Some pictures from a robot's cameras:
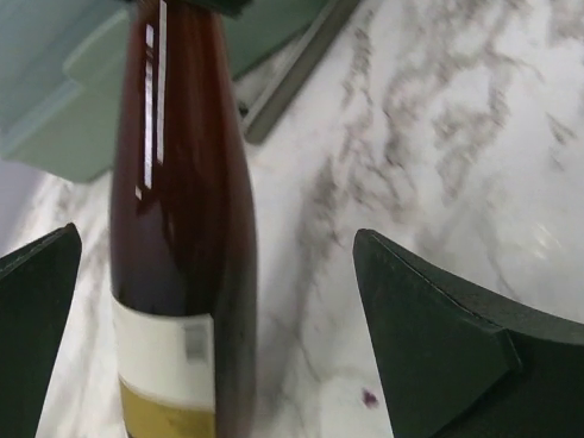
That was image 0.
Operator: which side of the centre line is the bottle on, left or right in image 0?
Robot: left
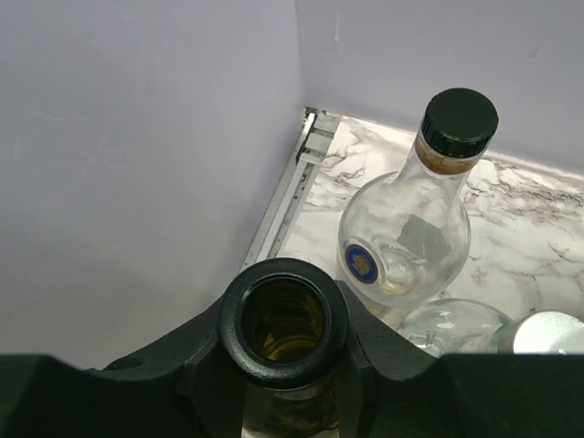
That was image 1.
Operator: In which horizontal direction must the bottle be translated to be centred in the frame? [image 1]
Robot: left
